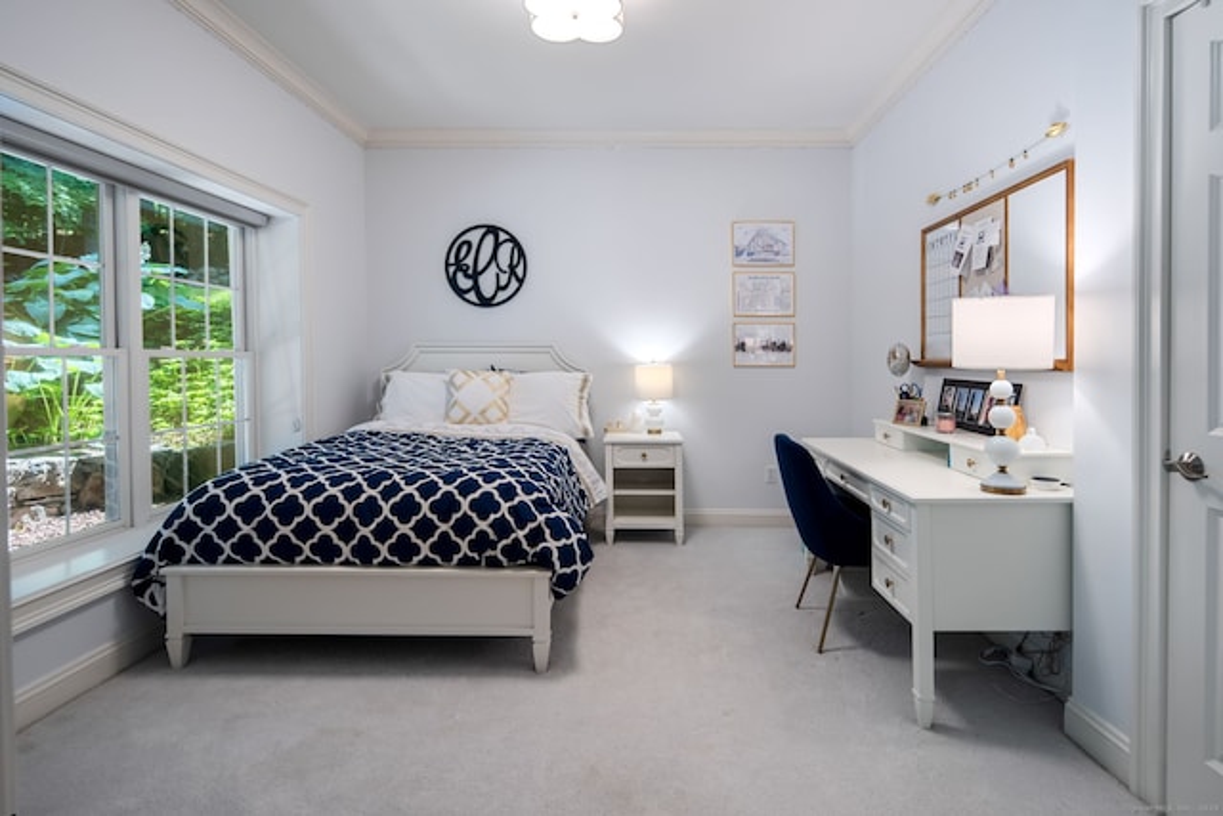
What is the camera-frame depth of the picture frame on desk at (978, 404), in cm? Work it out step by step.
Opposite edges: (938, 400), (1021, 407)
True span across the line of sight ~ 34.0 cm
Apparent span = sqrt((1021 - 938)**2 + (407 - 400)**2) = 83 px
Focal length ~ 680 px
Depth = focal length * true span / apparent span = 680 * 34.0 / 83 = 278.6 cm
